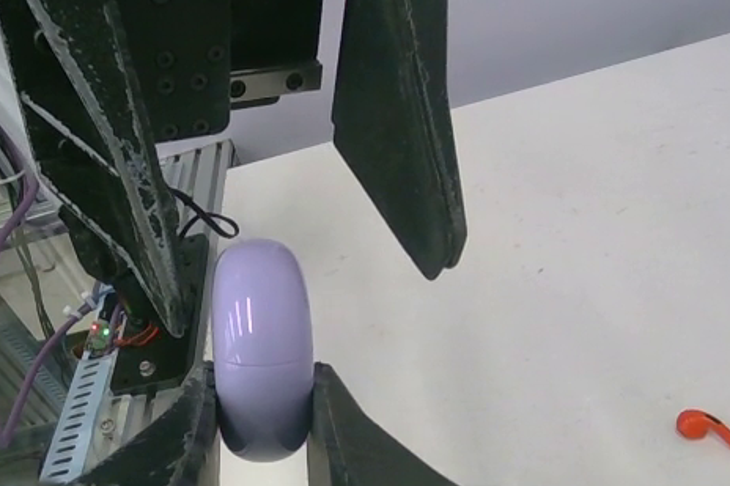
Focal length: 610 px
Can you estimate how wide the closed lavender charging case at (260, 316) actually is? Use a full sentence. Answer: Width-wise, the closed lavender charging case at (260, 316) comes in at 0.020 metres.
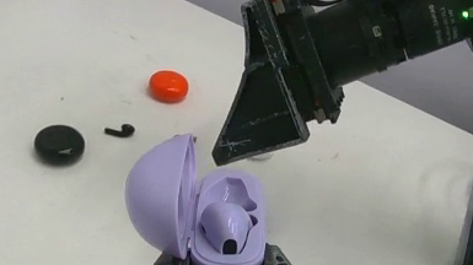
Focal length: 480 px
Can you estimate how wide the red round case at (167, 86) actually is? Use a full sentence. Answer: Width-wise, the red round case at (167, 86) comes in at 0.049 metres.
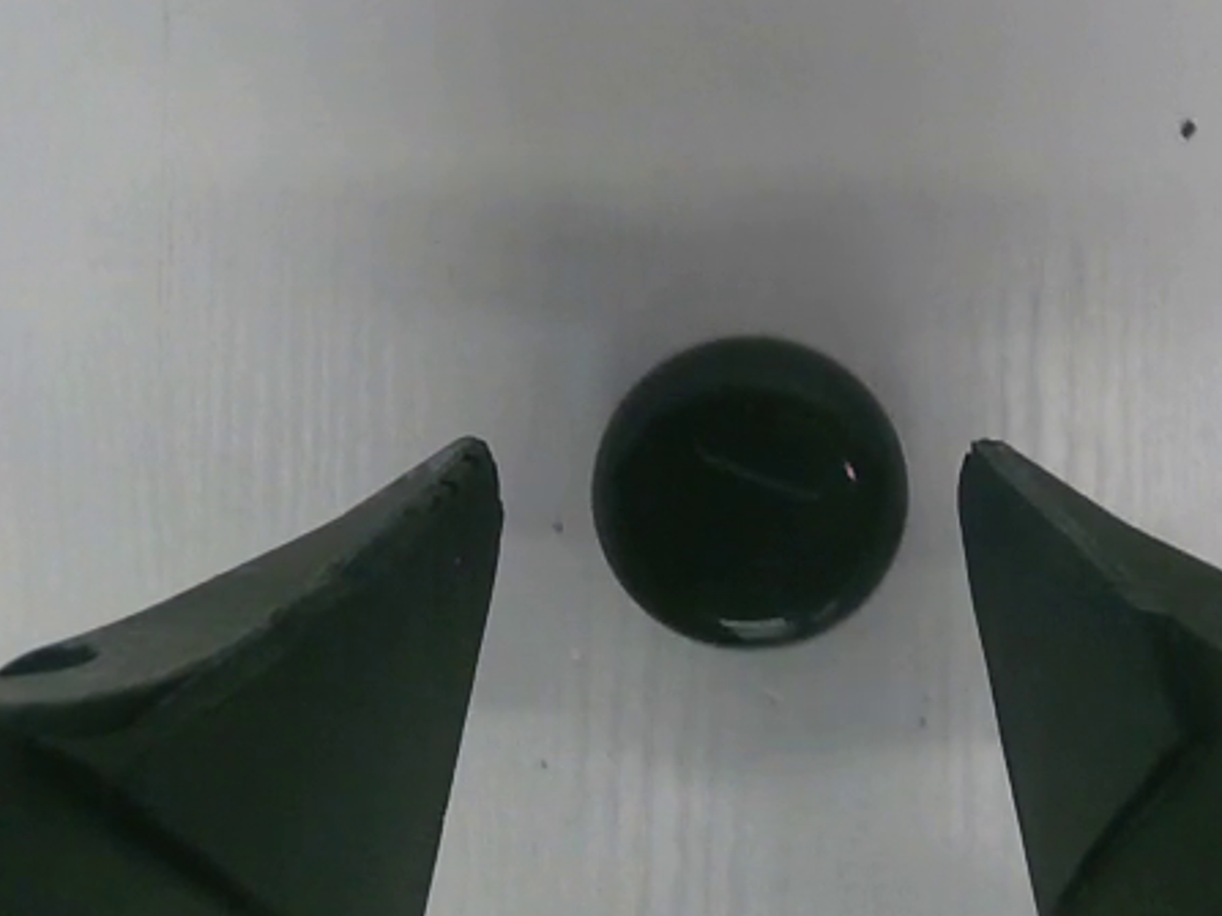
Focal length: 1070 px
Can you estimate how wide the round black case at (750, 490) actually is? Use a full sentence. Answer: Width-wise, the round black case at (750, 490) comes in at 0.048 metres.
